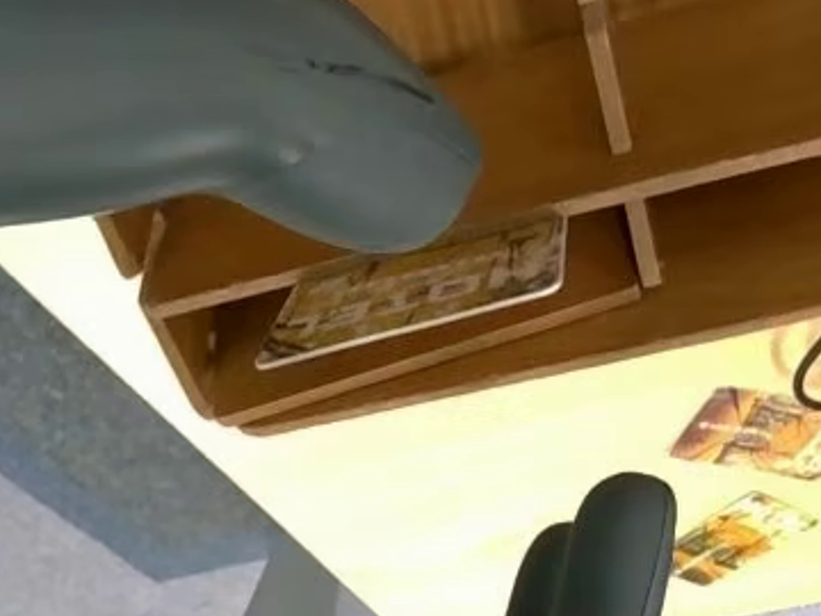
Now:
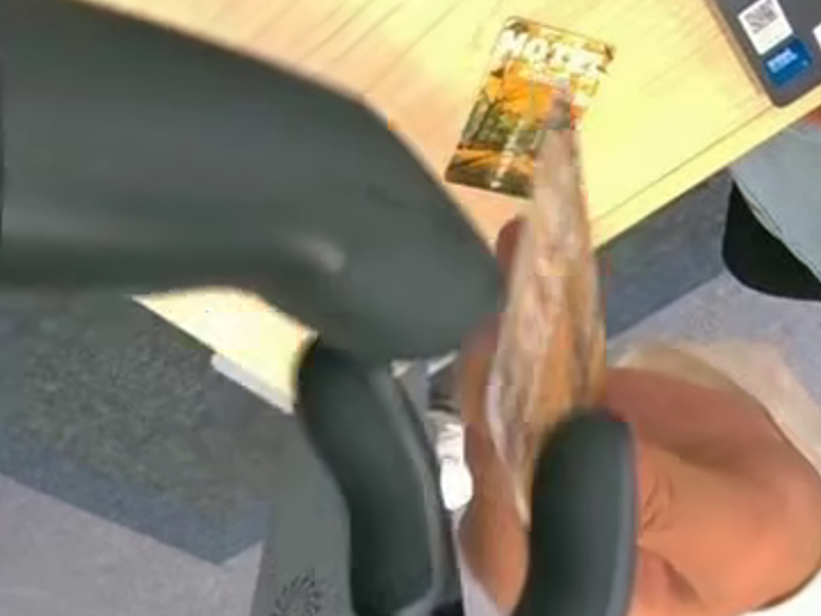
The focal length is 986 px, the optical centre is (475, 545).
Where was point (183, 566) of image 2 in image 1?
[121, 575]
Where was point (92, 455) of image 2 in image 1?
[73, 460]
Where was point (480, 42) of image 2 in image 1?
[723, 500]
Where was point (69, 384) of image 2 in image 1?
[77, 396]
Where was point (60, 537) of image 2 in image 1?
[10, 522]
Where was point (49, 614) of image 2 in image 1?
out of view
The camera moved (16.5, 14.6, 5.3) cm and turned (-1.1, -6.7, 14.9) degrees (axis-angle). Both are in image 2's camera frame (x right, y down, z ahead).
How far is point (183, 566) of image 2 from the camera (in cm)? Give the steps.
In image 1: (121, 575)
Lens distortion: small
Corrected for the turn = (121, 575) rotated by (1.1, 6.7, -14.9) degrees = (262, 628)
Parallax in x = 262 - 183 = 79 px
Pixels from centre = 262 - 475 = -213 px
Depth = (focal length * move right - pixels from centre * move ahead) / parallax = (986 * 16.5 - (-213) * 5.3) / 79 = (16269 - (-1128.9)) / 79 = 17397.9 / 79 = 220.2 cm
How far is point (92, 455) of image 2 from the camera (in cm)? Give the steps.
In image 1: (73, 460)
Lens distortion: small
Corrected for the turn = (73, 460) rotated by (1.1, 6.7, -14.9) degrees = (190, 532)
Parallax in x = 190 - 92 = 98 px
Pixels from centre = 190 - 475 = -285 px
Depth = (focal length * move right - pixels from centre * move ahead) / parallax = (986 * 16.5 - (-285) * 5.3) / 98 = (16269 - (-1510.5)) / 98 = 17779.5 / 98 = 181.4 cm
